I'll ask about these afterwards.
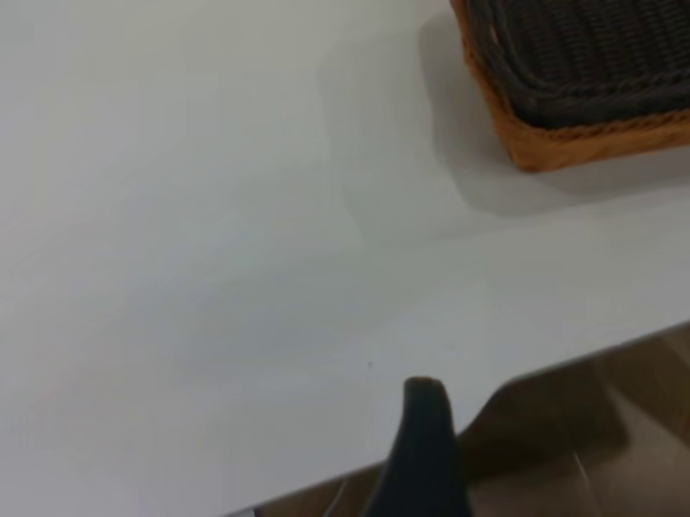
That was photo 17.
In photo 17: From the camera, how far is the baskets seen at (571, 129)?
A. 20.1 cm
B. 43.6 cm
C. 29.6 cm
B
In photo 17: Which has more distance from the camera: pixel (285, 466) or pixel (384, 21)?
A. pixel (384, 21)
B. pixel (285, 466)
A
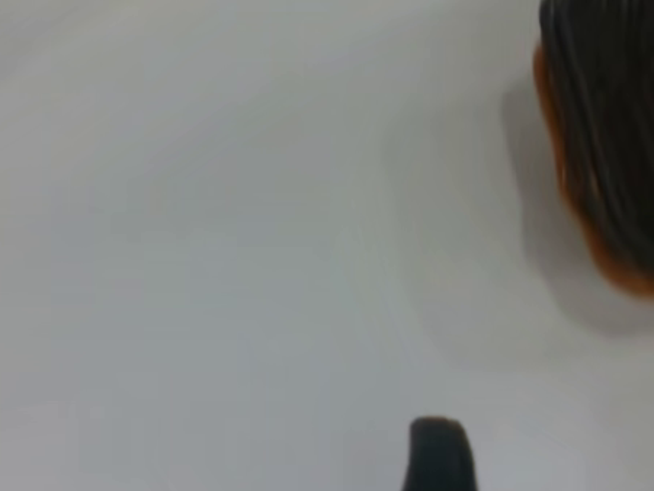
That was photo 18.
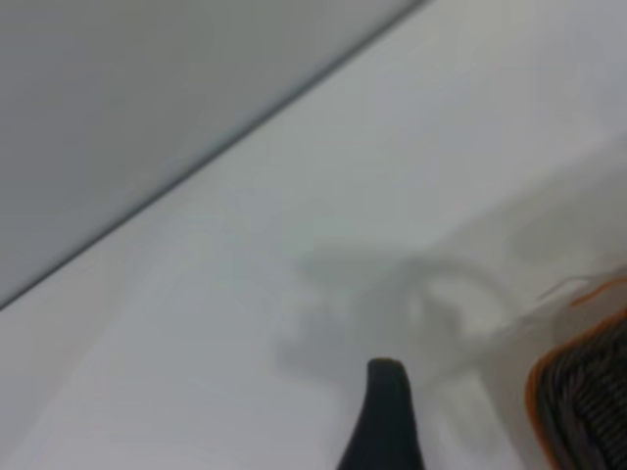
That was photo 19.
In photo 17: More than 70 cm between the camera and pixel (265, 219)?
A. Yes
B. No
B
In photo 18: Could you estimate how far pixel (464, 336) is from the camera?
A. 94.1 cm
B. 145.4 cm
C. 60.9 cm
C
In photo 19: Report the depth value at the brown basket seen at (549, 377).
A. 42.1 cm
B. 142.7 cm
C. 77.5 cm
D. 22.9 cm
A
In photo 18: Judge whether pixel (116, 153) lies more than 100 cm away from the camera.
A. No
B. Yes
A
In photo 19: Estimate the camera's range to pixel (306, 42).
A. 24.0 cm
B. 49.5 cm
B
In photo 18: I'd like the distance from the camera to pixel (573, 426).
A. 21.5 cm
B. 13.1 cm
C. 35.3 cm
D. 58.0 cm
D
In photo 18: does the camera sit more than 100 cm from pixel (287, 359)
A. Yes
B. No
B
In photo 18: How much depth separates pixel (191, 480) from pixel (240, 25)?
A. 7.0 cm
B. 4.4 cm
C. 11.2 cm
C
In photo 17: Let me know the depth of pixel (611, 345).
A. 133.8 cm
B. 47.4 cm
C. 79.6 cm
B
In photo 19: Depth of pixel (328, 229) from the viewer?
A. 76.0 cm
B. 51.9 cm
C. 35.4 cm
B
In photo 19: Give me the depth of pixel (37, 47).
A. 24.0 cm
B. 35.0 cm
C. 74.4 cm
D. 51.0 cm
B
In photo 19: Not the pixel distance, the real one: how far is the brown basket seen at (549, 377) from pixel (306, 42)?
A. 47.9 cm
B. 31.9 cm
B
